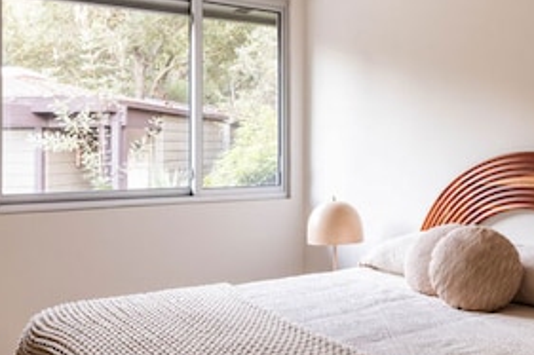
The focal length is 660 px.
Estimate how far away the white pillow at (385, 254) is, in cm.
314.1
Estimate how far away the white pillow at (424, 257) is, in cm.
280.9
